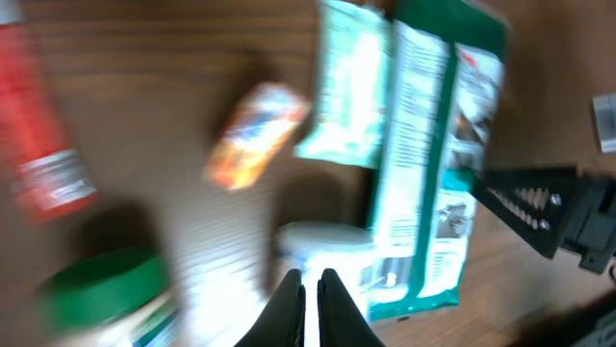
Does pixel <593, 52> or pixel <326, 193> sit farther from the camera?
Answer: Pixel <593, 52>
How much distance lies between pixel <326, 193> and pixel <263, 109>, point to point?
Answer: 105 millimetres
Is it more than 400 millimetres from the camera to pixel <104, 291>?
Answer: No
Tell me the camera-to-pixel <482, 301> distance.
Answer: 357 millimetres
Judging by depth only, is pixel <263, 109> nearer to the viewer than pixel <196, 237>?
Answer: Yes
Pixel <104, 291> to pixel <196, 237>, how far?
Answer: 82 millimetres
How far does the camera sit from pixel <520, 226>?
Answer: 257 millimetres
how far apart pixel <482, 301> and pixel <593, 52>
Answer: 324 millimetres
